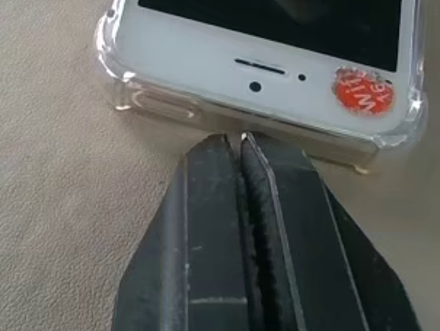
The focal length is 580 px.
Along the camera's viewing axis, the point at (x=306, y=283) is 63 millimetres out.
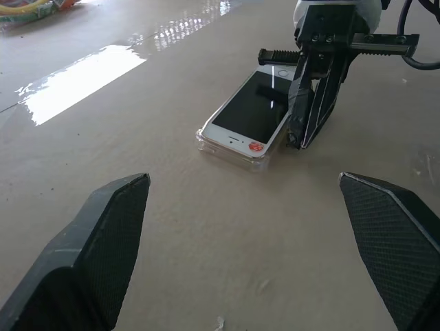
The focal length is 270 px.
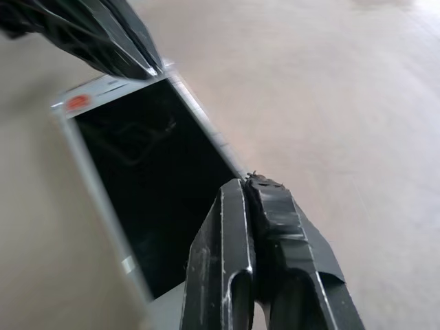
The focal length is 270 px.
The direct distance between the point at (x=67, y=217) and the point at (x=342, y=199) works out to 118 millimetres.
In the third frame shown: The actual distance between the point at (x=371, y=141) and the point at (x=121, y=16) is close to 130 millimetres.
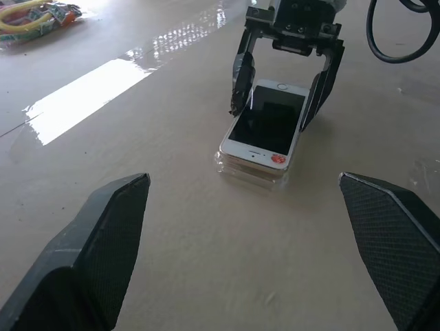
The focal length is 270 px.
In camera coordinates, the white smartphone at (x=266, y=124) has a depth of 232 millimetres.
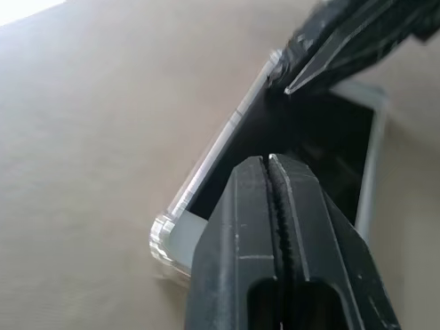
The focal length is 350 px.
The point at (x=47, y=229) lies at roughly 115 millimetres from the camera.
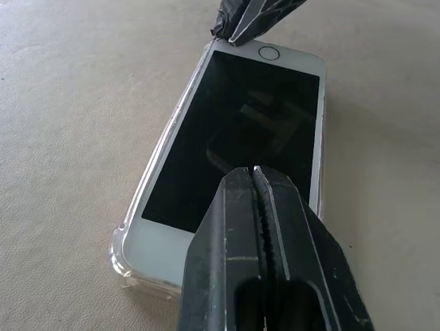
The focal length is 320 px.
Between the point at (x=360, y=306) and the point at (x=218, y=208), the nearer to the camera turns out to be the point at (x=360, y=306).
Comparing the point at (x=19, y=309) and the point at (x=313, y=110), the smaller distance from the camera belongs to the point at (x=19, y=309).
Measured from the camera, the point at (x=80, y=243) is 97 millimetres away.
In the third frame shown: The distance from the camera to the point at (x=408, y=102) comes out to 151 millimetres.
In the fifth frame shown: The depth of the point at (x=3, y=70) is 165 millimetres.
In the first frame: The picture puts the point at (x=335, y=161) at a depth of 109 millimetres.
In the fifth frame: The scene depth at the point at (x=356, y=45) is 136 millimetres.
